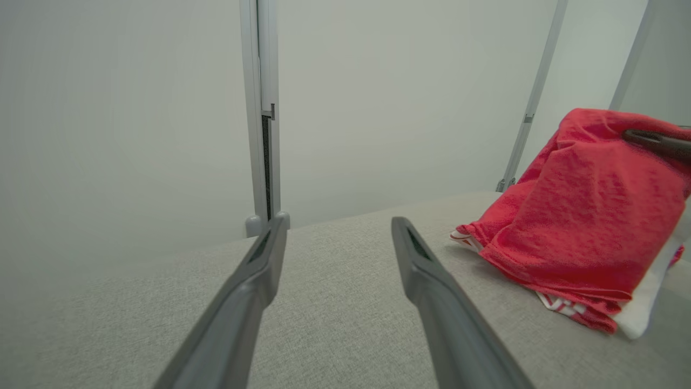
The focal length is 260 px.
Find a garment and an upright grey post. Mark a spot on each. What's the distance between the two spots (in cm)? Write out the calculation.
Garment: pixel (583, 216), depth ≈ 24.3 cm
Upright grey post: pixel (261, 108), depth ≈ 56.4 cm
Gap in the image plane ≈ 46.7 cm
Depth gap = 56.4 − 24.3 = 32.1 cm
Straight-line distance = √(gap in the image plane² + depth gap²) = √(46.7² + 32.1²) = 56.7 cm
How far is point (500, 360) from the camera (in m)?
0.054
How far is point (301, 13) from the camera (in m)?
0.523
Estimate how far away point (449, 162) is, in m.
0.912
